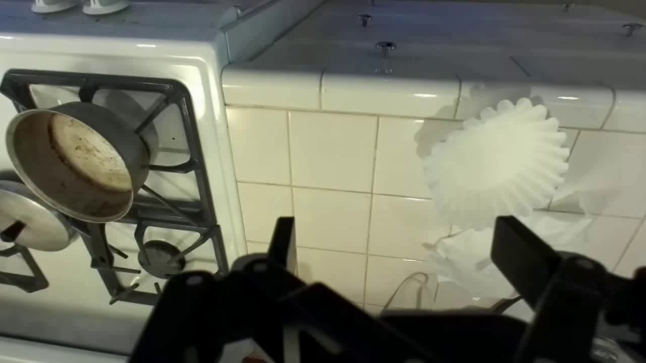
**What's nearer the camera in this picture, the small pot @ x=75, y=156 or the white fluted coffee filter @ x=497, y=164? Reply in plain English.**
The nearer to the camera, of the small pot @ x=75, y=156 and the white fluted coffee filter @ x=497, y=164, is the white fluted coffee filter.

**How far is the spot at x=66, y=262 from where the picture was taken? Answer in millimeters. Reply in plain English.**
The depth of the spot at x=66, y=262 is 660 millimeters.

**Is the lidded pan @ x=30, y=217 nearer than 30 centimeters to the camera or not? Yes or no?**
no

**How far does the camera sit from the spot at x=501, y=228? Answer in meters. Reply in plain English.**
The z-distance from the camera to the spot at x=501, y=228 is 0.153 meters.

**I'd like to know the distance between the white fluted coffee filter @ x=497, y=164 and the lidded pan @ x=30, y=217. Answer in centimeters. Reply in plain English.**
As the crow flies, the white fluted coffee filter @ x=497, y=164 to the lidded pan @ x=30, y=217 is 66.4 centimeters.

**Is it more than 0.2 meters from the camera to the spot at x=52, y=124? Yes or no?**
yes

